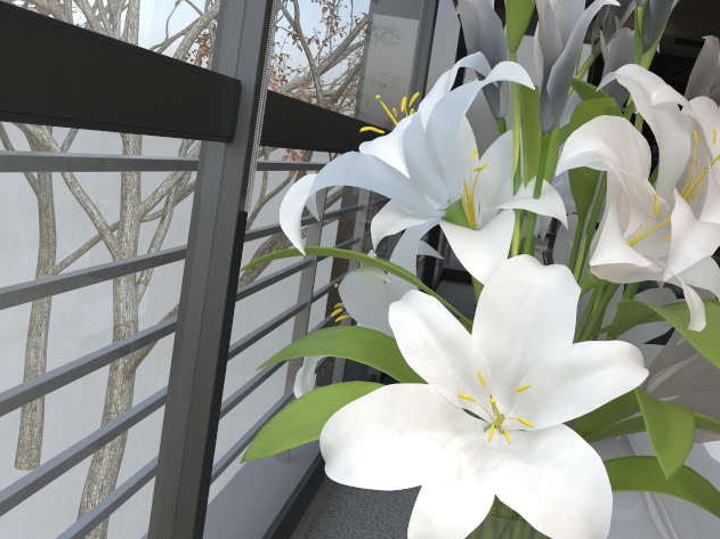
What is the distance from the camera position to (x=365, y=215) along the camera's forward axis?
15.8 ft

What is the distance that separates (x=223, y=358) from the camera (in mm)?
1579

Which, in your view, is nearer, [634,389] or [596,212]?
[634,389]

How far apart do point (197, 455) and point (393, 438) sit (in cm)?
93

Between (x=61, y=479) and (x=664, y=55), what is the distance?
3054 millimetres

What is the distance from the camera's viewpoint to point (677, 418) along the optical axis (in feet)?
2.32

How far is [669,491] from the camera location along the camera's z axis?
76 cm

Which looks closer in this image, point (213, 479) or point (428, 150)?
point (428, 150)

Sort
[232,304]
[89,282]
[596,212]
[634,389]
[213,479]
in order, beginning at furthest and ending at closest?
[89,282], [213,479], [232,304], [596,212], [634,389]

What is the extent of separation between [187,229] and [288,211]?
118cm

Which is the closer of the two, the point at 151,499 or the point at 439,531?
the point at 439,531

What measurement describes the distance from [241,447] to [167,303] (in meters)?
1.31

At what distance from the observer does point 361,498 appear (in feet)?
9.82

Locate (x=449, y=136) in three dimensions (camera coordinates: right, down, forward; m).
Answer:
(0.07, -0.10, 0.74)

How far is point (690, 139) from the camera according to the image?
0.77m

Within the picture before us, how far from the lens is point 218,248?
5.02ft

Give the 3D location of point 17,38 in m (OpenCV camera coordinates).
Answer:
(-0.27, -0.19, 0.83)

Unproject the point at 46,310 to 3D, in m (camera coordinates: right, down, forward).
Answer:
(-4.19, 0.54, 14.03)

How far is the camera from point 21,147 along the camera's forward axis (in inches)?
77.0

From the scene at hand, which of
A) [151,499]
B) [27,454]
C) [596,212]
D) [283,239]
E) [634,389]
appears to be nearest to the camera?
[634,389]

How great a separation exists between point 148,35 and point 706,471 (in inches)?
71.5

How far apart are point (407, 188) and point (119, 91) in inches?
17.4

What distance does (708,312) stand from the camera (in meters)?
0.69
